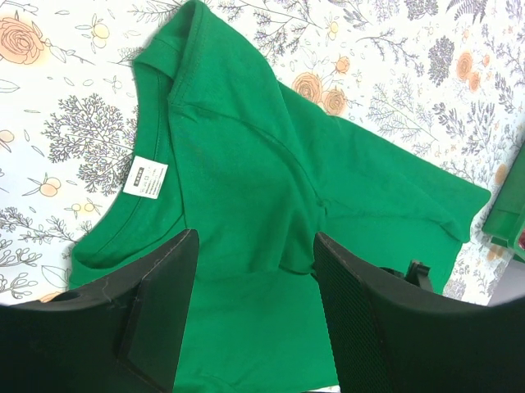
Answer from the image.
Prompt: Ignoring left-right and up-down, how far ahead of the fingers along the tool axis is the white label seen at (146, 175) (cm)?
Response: ~9.8 centimeters

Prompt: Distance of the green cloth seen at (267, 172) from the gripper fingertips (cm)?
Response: ~16.7 centimeters

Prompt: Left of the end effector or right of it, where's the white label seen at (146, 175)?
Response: Left

